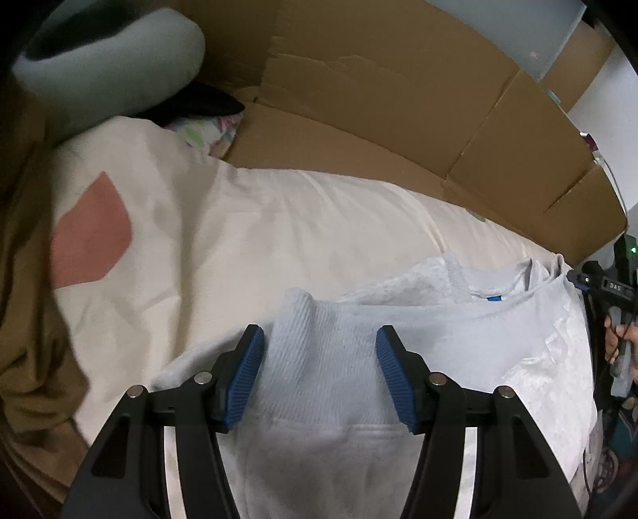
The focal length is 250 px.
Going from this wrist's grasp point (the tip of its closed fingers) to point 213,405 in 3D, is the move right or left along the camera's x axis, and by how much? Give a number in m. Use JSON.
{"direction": "left", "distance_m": 0.034}

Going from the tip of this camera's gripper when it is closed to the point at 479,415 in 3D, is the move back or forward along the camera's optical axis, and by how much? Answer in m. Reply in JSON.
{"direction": "back", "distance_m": 0.076}

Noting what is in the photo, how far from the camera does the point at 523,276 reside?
23.1cm

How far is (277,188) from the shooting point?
20.0 cm

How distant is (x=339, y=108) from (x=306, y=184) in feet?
0.502

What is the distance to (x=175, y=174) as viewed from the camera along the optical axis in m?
0.137

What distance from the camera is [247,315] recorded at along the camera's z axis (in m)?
0.147

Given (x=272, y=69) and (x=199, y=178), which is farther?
(x=272, y=69)

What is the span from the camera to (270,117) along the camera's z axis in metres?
0.281

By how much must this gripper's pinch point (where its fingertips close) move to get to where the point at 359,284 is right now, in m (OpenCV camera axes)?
(0.028, -0.021, 0.047)

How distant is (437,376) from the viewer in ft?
0.239

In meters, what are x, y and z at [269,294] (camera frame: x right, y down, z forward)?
(-0.034, 0.019, 0.158)

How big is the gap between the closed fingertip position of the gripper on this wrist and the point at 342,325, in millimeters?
13

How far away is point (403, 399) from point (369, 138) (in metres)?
0.319

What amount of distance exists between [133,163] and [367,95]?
269 mm

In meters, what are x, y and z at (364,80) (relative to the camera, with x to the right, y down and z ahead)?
(0.052, -0.225, 0.234)

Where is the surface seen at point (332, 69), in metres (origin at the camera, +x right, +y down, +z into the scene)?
(0.013, -0.240, 0.230)

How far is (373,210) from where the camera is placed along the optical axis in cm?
21.5

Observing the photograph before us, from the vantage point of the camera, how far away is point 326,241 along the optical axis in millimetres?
188

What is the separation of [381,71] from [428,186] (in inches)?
6.79

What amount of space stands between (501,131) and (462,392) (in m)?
0.326

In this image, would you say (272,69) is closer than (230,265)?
No

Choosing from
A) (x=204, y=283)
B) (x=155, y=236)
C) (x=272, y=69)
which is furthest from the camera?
(x=272, y=69)

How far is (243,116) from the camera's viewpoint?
0.264m

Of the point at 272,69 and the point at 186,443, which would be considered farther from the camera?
the point at 272,69

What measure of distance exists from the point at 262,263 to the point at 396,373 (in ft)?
0.380

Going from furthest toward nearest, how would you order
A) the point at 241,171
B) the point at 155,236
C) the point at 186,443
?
the point at 241,171, the point at 155,236, the point at 186,443
